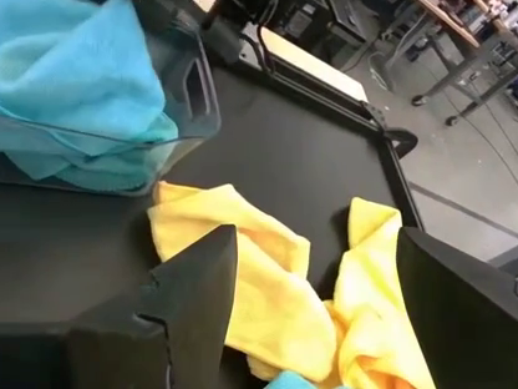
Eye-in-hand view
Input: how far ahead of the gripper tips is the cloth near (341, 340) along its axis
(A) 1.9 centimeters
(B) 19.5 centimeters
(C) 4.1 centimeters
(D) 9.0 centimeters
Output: (B) 19.5 centimeters
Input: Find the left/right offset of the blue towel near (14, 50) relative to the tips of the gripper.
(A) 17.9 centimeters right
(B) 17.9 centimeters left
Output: (B) 17.9 centimeters left
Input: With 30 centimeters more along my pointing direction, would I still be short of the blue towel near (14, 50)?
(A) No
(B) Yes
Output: (A) No
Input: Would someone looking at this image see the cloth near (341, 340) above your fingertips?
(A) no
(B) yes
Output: (A) no
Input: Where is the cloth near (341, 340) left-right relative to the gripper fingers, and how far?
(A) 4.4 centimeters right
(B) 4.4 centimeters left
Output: (A) 4.4 centimeters right
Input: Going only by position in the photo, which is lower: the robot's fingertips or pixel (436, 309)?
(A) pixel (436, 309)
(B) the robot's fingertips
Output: (A) pixel (436, 309)
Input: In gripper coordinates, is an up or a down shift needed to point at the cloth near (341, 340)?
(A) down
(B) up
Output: (A) down
